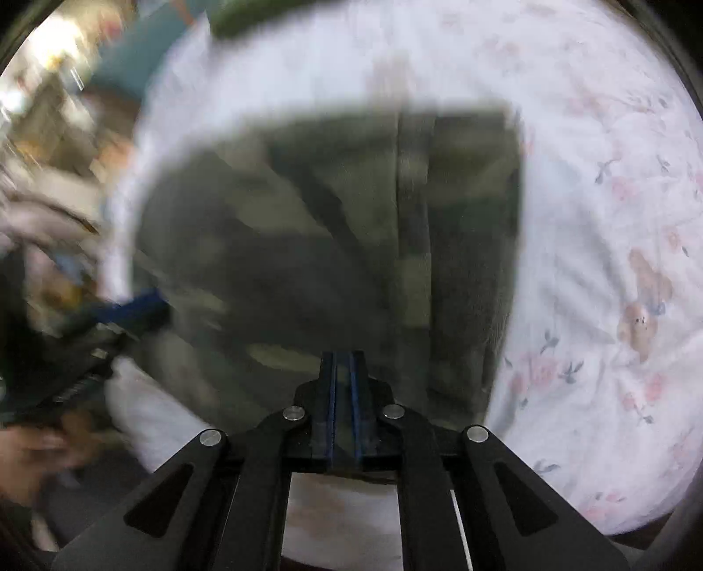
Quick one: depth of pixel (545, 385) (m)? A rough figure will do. 0.11 m.
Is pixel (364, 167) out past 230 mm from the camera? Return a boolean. False
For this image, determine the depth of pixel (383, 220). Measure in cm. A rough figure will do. 16 cm.
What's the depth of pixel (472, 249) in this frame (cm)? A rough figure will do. 14 cm.
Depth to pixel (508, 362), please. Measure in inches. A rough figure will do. 5 in.
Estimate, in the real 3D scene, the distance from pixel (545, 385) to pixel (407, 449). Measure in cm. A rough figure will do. 11 cm.
